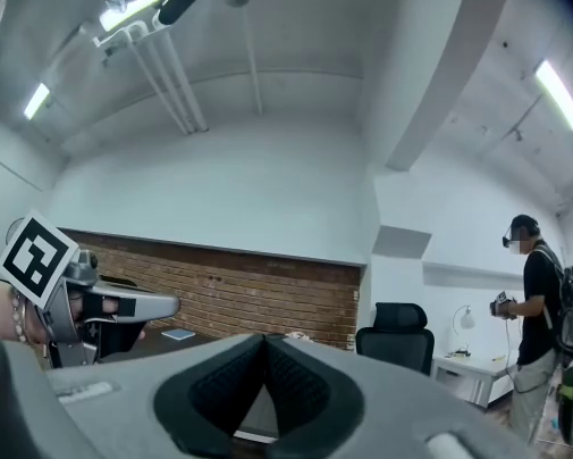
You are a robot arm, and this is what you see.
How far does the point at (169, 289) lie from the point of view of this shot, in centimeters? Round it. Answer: 116 cm
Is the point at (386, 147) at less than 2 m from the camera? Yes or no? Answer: yes
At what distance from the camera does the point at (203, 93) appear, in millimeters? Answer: 1574 mm
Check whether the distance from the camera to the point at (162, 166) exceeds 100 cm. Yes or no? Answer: yes
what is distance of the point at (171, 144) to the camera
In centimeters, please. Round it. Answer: 168 cm
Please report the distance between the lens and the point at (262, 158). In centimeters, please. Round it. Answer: 152 cm
